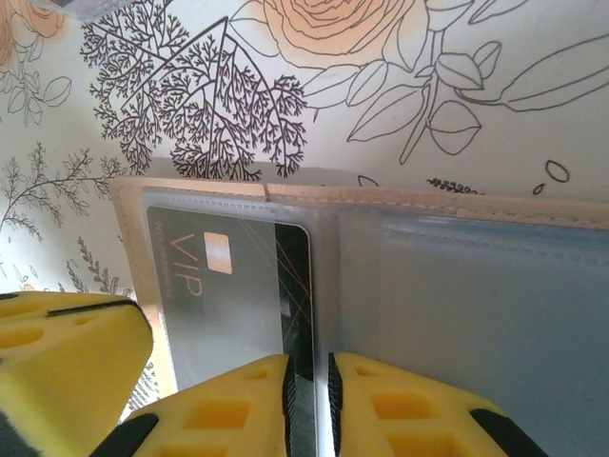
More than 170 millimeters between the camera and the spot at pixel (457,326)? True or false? False.
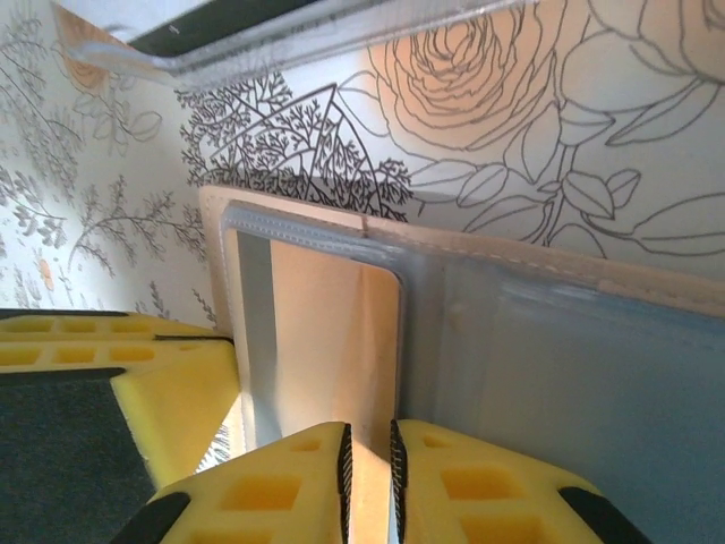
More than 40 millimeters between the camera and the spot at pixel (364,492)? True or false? True.
